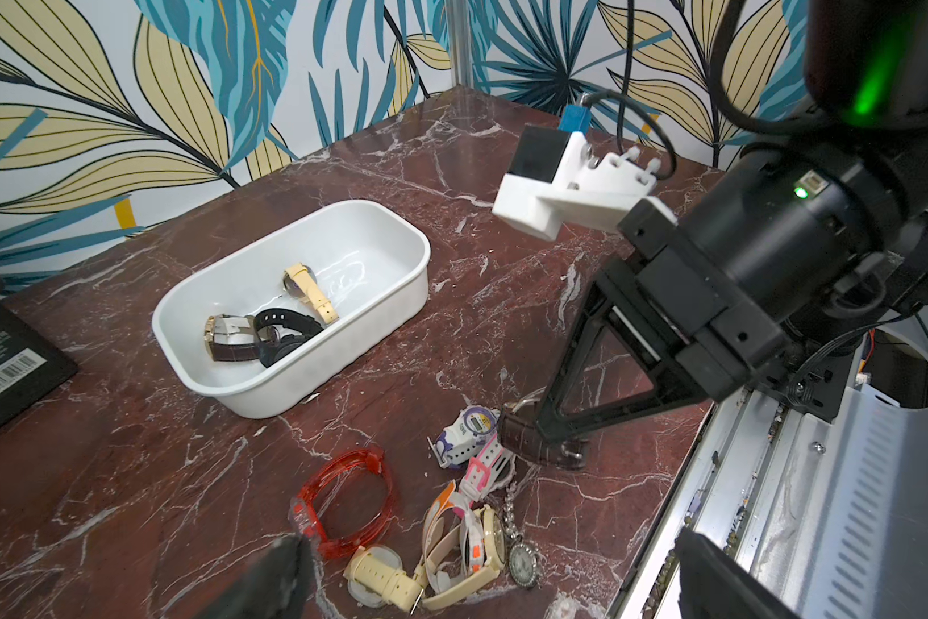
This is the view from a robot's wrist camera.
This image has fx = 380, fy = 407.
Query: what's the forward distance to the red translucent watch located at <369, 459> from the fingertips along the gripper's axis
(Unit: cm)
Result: 17.3 cm.
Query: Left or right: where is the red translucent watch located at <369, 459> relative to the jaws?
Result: Left.
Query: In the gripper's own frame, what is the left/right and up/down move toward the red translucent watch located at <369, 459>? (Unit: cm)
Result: 10.0 cm left, 13.9 cm down.
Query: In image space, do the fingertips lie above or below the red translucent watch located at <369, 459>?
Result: Below.
